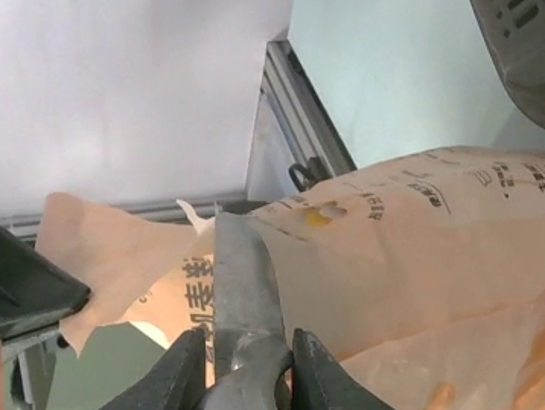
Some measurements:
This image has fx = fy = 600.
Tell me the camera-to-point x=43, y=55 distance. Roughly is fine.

73 centimetres

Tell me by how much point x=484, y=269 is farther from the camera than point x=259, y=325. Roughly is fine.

8 centimetres

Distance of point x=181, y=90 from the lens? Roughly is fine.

84 centimetres

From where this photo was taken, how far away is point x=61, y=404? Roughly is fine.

105 centimetres

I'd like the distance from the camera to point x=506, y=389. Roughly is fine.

23 centimetres

